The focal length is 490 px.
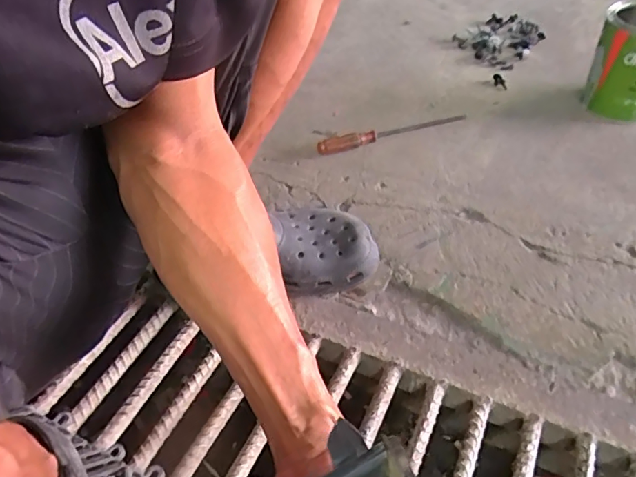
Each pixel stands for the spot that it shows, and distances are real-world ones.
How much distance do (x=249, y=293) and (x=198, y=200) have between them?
0.234ft

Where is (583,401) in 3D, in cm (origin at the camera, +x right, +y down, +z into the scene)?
(25.5, 15.6, 47.1)

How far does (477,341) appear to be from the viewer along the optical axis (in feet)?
1.72

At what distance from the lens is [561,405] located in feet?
1.55

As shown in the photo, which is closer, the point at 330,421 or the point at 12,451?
the point at 330,421

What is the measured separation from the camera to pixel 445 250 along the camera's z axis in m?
0.59

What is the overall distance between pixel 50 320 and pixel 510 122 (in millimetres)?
677

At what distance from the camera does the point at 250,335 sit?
0.32 metres

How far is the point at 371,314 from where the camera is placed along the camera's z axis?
22.30 inches

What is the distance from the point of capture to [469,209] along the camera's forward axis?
2.054ft

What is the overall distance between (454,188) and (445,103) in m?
0.22

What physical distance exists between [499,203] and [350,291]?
0.22 meters

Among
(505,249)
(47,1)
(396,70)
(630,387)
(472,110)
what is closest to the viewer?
(47,1)

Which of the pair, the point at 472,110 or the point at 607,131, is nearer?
the point at 607,131

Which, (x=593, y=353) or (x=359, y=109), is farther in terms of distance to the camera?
(x=359, y=109)

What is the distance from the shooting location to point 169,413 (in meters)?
0.51

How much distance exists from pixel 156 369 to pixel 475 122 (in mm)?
576

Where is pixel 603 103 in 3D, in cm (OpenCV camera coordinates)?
(48.8, -23.2, 83.9)

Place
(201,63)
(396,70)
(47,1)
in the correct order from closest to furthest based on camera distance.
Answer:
(47,1) < (201,63) < (396,70)

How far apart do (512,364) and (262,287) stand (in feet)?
1.01

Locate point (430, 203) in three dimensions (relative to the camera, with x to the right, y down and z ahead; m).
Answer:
(0.146, -0.046, 0.641)

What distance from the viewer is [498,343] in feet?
1.70

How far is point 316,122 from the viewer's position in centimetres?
81.1
